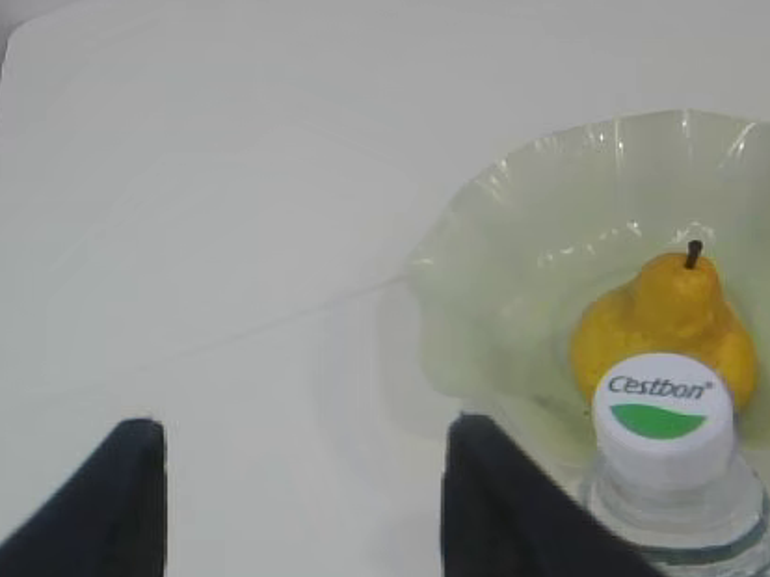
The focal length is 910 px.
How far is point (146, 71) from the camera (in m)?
0.848
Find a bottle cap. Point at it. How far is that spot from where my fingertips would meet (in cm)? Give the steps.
Where the fingertips would meet: at (302, 483), depth: about 12.0 cm
Bottle cap: at (663, 406), depth: about 22.5 cm
Ahead = object depth - fingertip depth = 22.5 - 12.0 = 10.5 cm
Right of the fingertips: about 9.0 cm
Down from the fingertips: about 0.8 cm
Distance = sqrt(ahead^2 + right^2 + down^2) = sqrt(10.5^2 + 9.0^2 + 0.8^2) = 13.9 cm
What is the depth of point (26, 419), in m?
0.562
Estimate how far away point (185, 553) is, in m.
0.454
